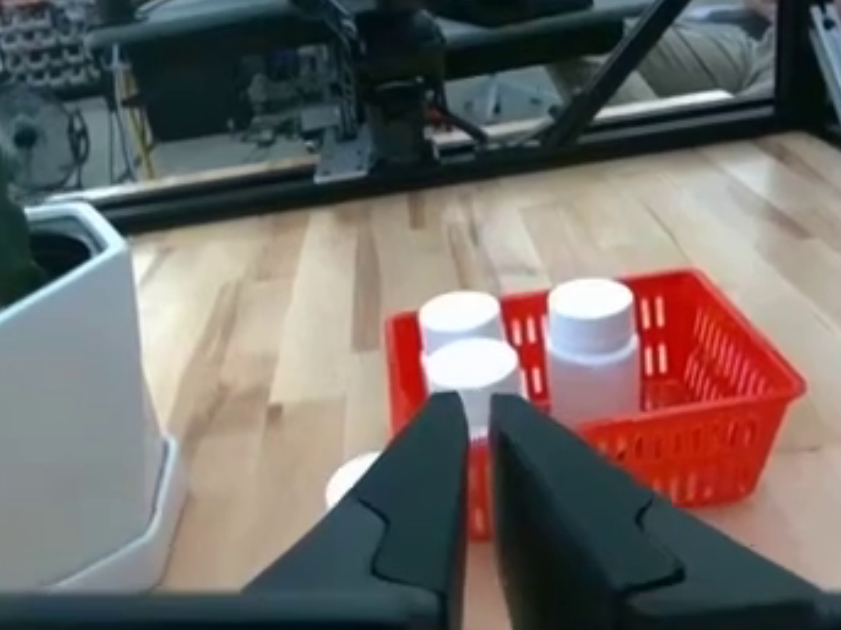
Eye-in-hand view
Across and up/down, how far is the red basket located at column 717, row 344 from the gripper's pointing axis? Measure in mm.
Right: 132 mm; down: 92 mm.
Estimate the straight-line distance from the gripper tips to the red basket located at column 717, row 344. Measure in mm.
Roughly 286 mm.
